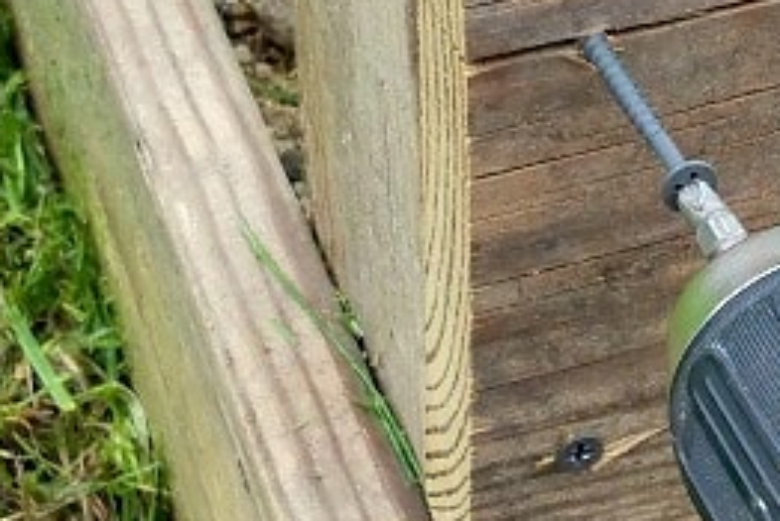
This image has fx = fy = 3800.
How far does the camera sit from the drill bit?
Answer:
60.1 cm
